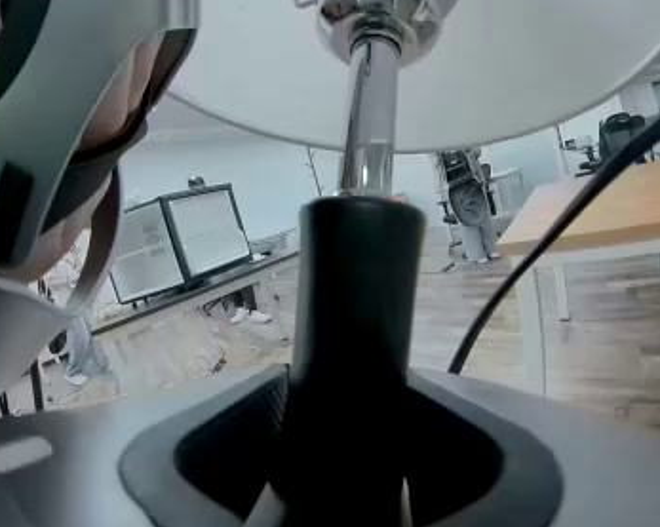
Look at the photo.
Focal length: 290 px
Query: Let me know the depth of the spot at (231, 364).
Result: 220.4 centimeters
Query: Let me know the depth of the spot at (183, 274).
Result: 130.8 centimeters
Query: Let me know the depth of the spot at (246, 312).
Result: 313.7 centimeters
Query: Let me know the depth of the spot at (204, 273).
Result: 136.3 centimeters
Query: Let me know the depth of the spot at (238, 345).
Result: 252.8 centimeters
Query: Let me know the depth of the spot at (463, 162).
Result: 287.9 centimeters
